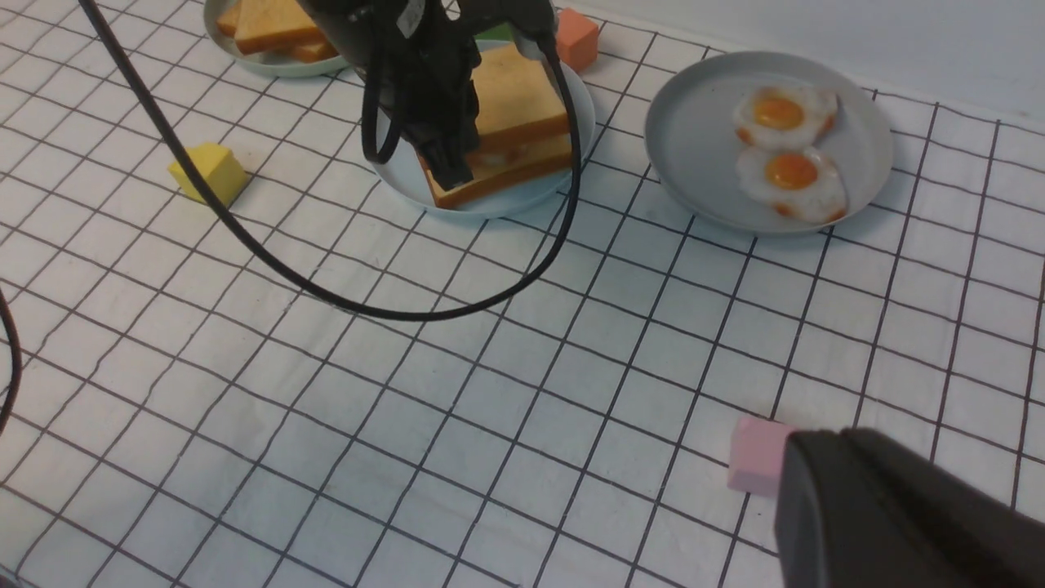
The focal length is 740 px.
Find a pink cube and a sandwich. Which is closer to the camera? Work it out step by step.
Pink cube: pixel (760, 435), depth ≈ 43.3 cm
Sandwich: pixel (524, 152), depth ≈ 56.5 cm
Comparison: 43.3 < 56.5
Closer to the camera: pink cube
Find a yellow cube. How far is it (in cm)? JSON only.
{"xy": [212, 156], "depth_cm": 56.9}
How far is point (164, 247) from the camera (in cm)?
57.0
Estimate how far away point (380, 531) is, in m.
0.45
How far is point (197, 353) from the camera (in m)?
0.52
